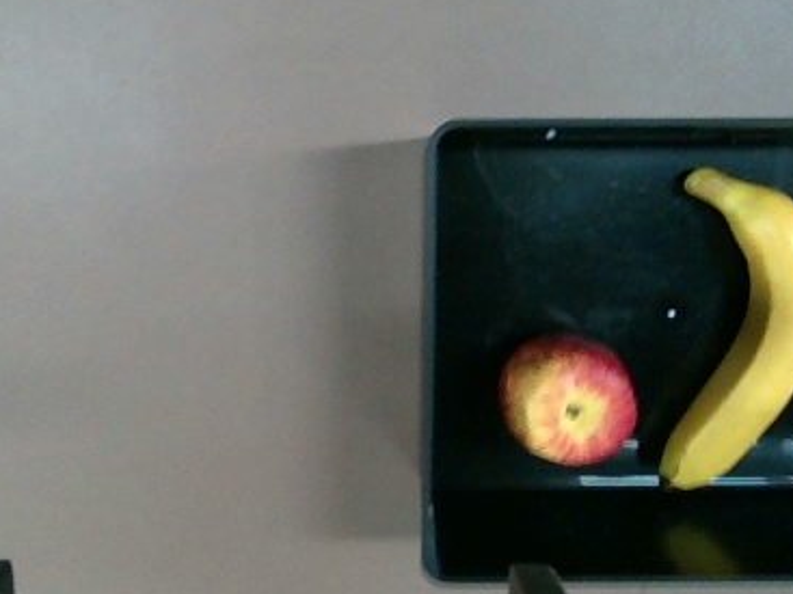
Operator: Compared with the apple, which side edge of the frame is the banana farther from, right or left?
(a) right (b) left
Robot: (b) left
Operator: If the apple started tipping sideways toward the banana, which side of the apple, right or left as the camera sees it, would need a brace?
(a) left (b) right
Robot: (b) right
